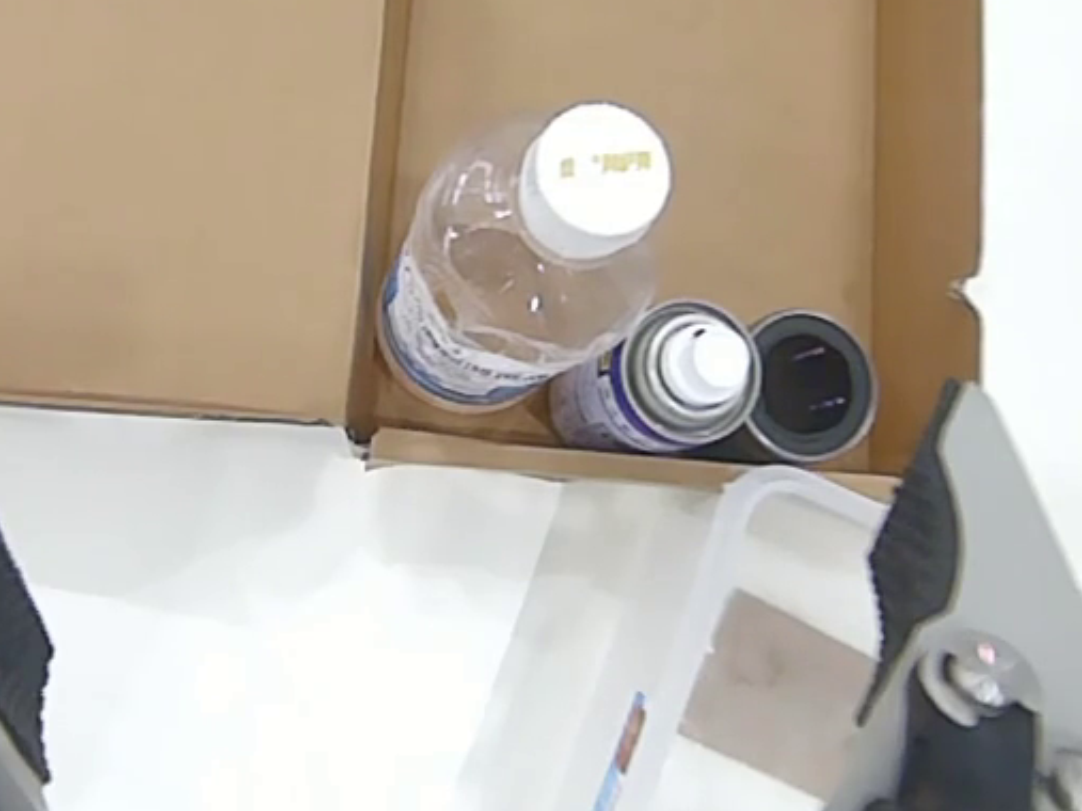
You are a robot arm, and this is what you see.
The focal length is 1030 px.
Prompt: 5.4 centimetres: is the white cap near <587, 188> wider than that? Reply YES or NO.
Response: NO

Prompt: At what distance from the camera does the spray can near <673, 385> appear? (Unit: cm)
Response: 29.5 centimetres

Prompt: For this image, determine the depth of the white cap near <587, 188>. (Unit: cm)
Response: 21.2 centimetres

